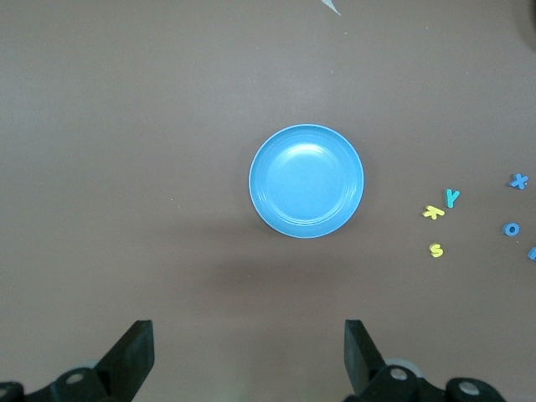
Question: More than 27 cm wide: is that true of the blue plate?
Answer: nope

Question: the depth at the blue plate?
Answer: 57.7 cm

